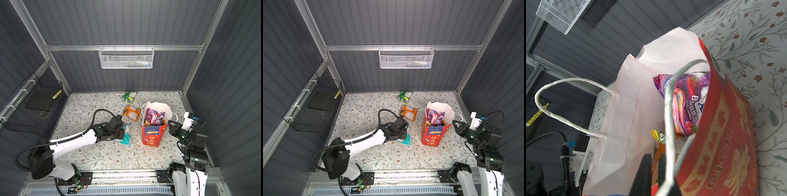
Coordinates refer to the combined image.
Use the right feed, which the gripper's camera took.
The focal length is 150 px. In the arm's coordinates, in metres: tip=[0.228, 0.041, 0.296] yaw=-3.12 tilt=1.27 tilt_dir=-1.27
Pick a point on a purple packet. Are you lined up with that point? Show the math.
Purple packet: pixel (684, 104)
Spot straight below the gripper: (657, 162)
Offset right in the image: about -0.034 m (measured in the arm's xy plane; from this camera angle, the point appears right of the landing spot)
Offset up in the image: about 0.101 m
Image right, in the arm's axes = (cos(yaw), sin(yaw)) = (cos(-3.12), sin(-3.12)) = (-1.000, -0.022)
Image up, in the arm's axes = (-sin(yaw), cos(yaw)) = (0.022, -1.000)
Move = offset right * image right + offset up * image up = -0.034 * (-1.000, -0.022) + 0.101 * (0.022, -1.000) = (0.036, -0.100) m
Goal = tip + move = (0.228, 0.041) + (0.036, -0.100) = (0.264, -0.059) m
Length of the move = sqrt(0.036^2 + (-0.100)^2) = 0.106 m
Lined up (within 0.02 m)? 0.106 >= 0.02, so no
